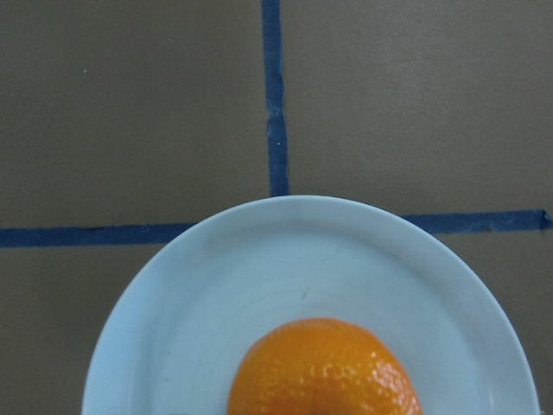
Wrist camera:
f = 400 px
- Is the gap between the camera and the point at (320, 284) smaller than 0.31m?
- Yes.
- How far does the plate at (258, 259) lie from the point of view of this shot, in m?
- 0.189m.
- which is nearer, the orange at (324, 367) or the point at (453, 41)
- The orange at (324, 367).
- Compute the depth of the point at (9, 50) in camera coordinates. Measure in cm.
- 22.5cm.
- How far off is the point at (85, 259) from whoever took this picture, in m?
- 0.202m.
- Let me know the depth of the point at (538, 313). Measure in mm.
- 185mm.
